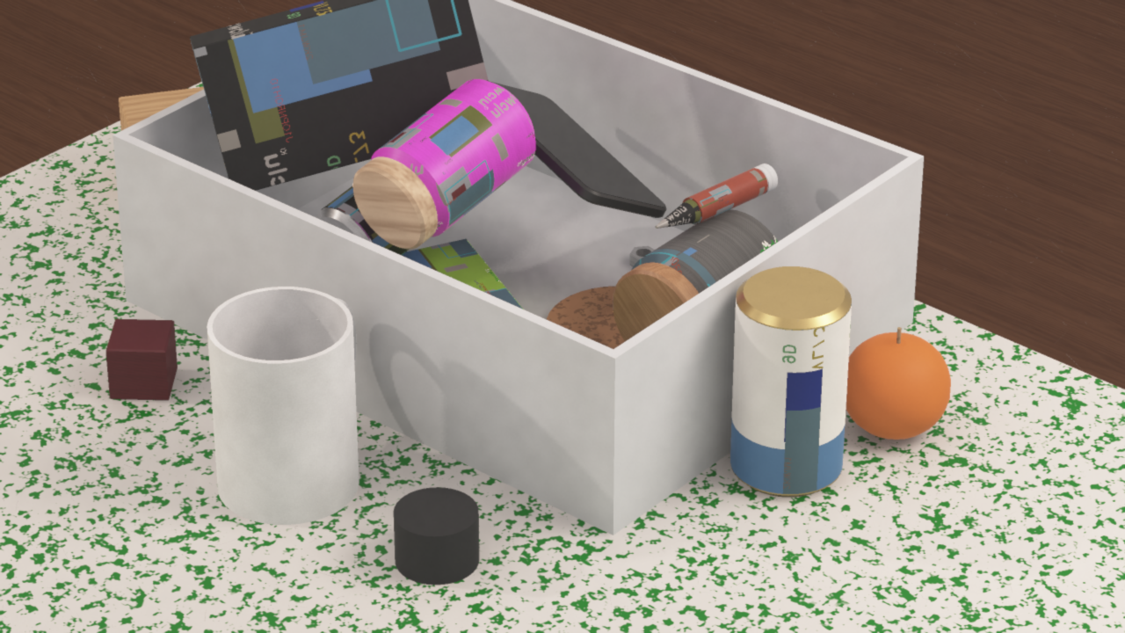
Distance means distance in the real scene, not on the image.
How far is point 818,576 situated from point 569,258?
0.370 m

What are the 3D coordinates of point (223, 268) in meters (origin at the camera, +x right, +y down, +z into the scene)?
(-0.208, -0.029, 2.030)

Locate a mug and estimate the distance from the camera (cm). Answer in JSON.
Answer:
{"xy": [284, 404], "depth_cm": 185.8}

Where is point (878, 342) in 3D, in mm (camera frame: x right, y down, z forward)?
(187, 15, 1959)

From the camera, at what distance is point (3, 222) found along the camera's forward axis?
7.199ft

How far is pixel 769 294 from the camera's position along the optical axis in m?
1.884

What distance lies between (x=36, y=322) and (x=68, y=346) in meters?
0.037

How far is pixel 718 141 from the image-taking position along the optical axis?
212.5 centimetres

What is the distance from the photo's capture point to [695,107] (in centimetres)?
212.6

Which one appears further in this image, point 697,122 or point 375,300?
point 697,122

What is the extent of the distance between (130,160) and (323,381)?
0.865ft

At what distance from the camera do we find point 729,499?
1.924 m

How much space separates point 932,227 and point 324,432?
1624 millimetres

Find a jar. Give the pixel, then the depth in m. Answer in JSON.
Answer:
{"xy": [445, 163], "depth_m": 1.978}

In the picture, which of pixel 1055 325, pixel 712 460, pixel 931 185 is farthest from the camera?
pixel 931 185

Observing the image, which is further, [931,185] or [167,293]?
[931,185]

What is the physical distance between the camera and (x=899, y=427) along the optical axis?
1950 mm

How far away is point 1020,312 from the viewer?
326.9cm

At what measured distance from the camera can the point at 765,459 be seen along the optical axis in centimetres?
191.1
